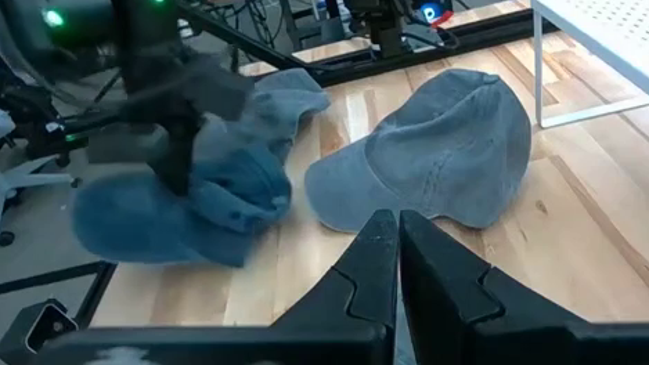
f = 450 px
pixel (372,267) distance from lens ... 3.0 inches
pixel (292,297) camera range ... 16.4 inches
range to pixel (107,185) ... 16.5 inches
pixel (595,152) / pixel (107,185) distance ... 18.9 inches
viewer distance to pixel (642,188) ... 15.6 inches
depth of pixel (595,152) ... 17.7 inches
